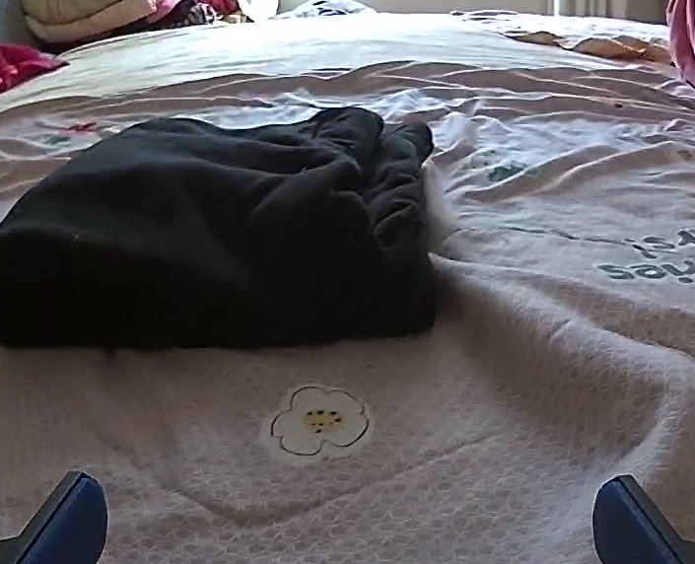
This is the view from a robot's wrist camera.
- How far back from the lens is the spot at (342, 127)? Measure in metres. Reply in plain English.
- In camera coordinates, the spot at (342, 127) has a depth of 0.34 metres.
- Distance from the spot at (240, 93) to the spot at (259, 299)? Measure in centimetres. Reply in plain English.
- Straight-line distance, the spot at (259, 299) to the spot at (240, 93): 53 centimetres.
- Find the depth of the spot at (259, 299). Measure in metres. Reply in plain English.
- The spot at (259, 299) appears at a camera distance of 0.22 metres.
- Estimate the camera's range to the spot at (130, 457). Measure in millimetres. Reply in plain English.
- The distance between the lens and the spot at (130, 457) is 174 millimetres.
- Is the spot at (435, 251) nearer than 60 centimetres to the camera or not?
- yes
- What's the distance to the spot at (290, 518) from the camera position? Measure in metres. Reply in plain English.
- The depth of the spot at (290, 518) is 0.15 metres.
